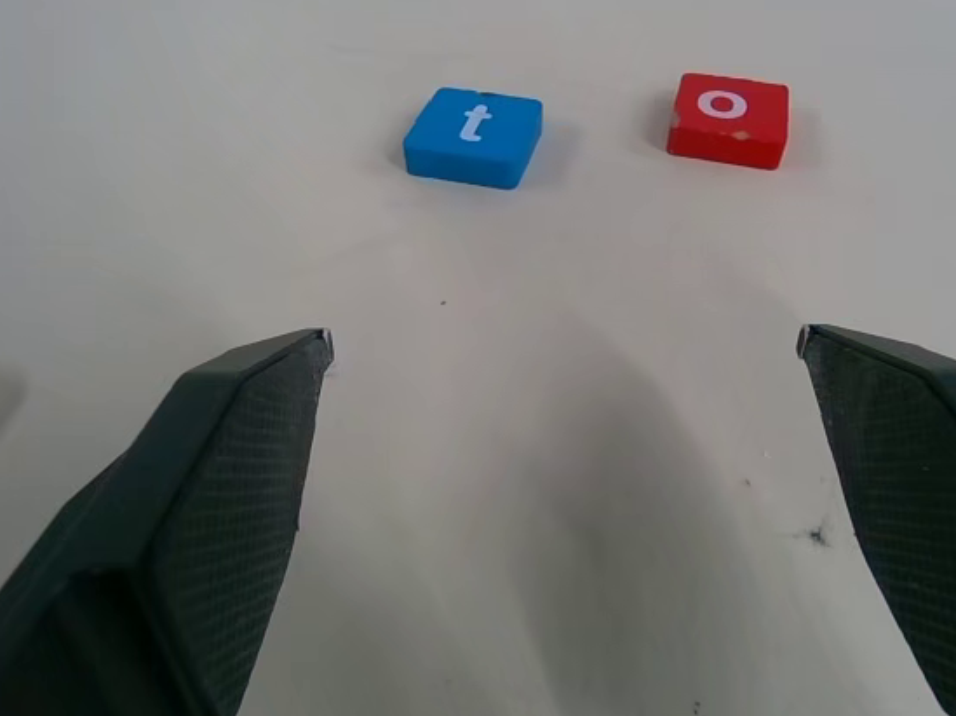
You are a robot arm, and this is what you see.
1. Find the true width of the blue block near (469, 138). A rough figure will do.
3 cm
